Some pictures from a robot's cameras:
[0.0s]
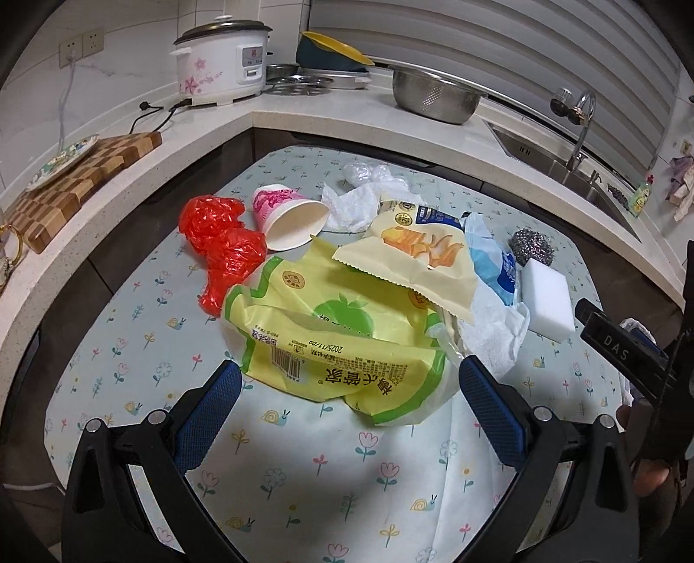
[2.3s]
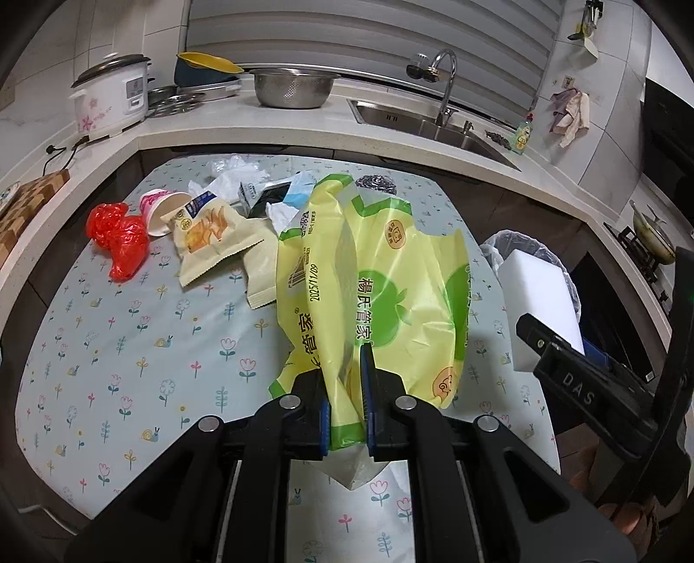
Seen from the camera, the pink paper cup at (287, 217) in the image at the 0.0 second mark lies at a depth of 275 millimeters.
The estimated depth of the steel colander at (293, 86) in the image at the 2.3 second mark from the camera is 573 millimeters.
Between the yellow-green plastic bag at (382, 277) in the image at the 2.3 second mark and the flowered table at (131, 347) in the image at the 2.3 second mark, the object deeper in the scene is the flowered table.
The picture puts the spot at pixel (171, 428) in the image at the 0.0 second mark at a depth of 62 millimeters.
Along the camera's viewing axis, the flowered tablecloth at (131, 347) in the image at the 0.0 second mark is 196 millimeters out.
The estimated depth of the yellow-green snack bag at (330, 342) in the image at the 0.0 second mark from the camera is 144 millimeters.
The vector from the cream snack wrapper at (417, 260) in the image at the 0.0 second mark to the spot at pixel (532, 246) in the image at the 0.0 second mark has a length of 256 millimeters.
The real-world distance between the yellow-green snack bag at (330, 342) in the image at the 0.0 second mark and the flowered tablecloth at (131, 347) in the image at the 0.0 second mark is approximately 216 millimeters.
